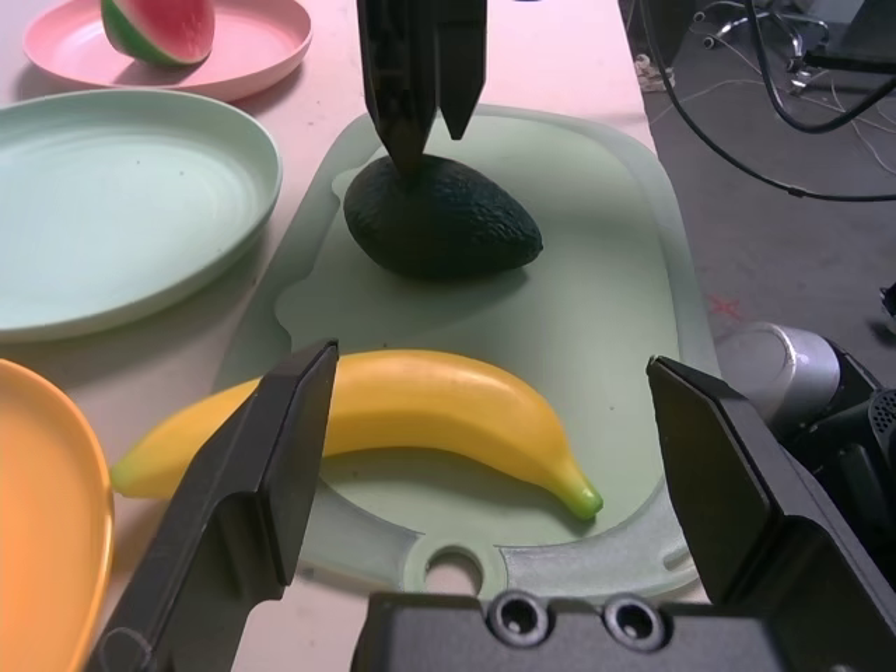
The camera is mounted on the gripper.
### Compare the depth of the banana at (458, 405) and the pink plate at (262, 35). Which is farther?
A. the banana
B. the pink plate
B

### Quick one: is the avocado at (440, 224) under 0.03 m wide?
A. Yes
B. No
B

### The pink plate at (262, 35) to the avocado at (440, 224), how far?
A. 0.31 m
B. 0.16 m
A

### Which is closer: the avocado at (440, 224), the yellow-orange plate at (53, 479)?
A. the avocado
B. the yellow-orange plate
B

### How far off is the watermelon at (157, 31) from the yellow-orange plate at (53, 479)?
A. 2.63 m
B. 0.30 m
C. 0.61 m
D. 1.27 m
B

